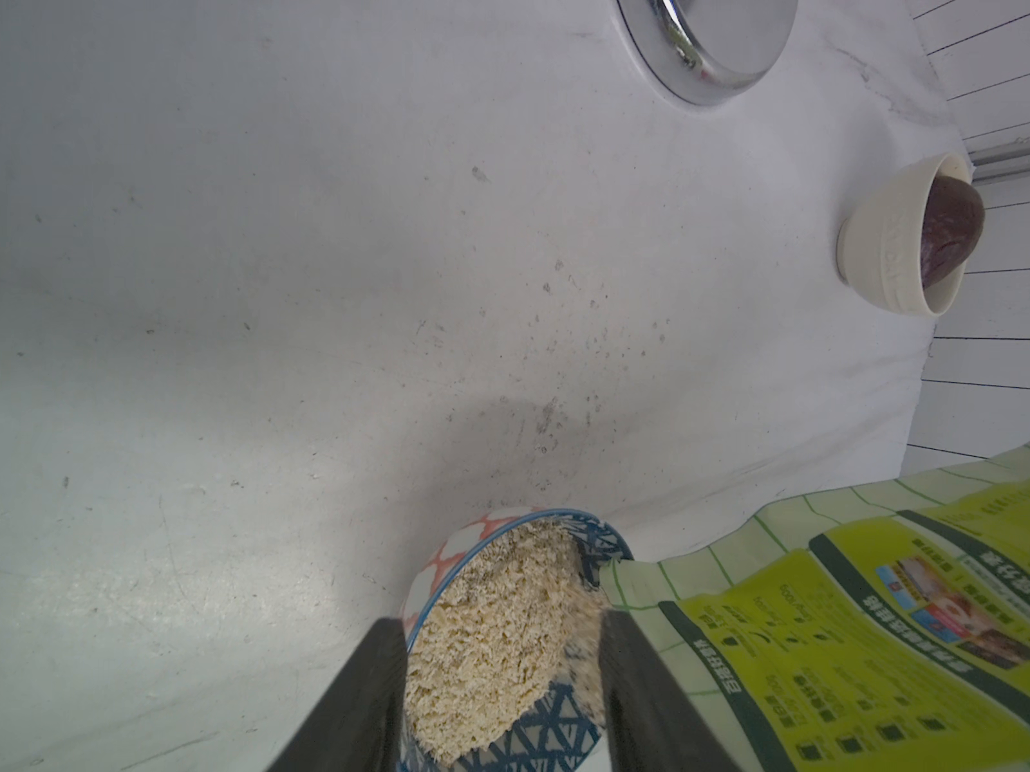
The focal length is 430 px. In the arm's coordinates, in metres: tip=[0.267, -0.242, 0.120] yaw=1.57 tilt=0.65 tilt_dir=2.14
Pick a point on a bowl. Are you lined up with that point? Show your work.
Bowl: pixel (878, 237)
Spot straight below the gripper: (352, 487)
Offset right in the picture ≈ 0.381 m
Offset up in the picture ≈ 0.122 m
Picture right, in the arm's axes = (cos(yaw), sin(yaw)) = (cos(1.57), sin(1.57)) = (0.001, 1.000)
Picture up, in the arm's axes = (-sin(yaw), cos(yaw)) = (-1.000, 0.001)
Move = offset right × picture right + offset up × picture up = 0.381 × (0.001, 1.000) + 0.122 × (-1.000, 0.001) = (-0.122, 0.381) m
New position = tip + move = (0.267, -0.242) + (-0.122, 0.381) = (0.145, 0.139) m
Distance to move = √((-0.122)² + 0.381²) = 0.400 m
Lined up (within 0.02 m)? 0.400 ≥ 0.02, so no
